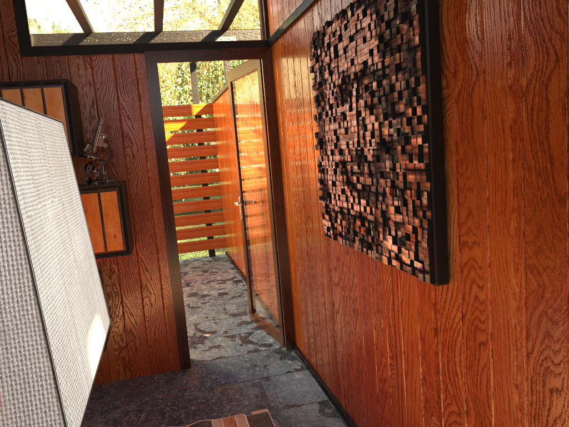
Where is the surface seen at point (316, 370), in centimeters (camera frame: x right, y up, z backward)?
(18, -90, -281)

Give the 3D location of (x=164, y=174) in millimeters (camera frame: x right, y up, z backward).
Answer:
(-710, 232, -2922)

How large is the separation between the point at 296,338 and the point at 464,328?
1.99 m

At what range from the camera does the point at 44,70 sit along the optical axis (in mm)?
2710

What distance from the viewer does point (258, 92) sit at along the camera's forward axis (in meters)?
3.17

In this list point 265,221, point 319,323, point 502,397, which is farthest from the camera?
point 265,221

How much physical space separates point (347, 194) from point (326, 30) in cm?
63

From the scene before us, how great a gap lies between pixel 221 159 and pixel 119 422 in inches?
150

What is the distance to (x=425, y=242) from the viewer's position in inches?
52.5

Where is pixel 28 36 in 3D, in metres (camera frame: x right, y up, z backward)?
(-1.39, 0.96, -2.68)

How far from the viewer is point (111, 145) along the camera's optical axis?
2.84 m

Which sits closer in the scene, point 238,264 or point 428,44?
point 428,44

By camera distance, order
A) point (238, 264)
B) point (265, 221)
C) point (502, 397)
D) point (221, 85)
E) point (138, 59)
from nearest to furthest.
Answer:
point (502, 397) → point (138, 59) → point (265, 221) → point (238, 264) → point (221, 85)

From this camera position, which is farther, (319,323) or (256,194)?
(256,194)

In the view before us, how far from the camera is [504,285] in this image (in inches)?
45.0

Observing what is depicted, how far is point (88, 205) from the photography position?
2.54 metres

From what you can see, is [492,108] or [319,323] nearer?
[492,108]

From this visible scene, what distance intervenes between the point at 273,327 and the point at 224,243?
118 inches

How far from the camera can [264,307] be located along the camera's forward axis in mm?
3576

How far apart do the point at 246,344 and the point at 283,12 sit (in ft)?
7.00

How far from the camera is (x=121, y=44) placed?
281cm

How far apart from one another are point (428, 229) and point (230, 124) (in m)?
3.80

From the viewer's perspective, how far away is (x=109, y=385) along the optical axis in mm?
2946
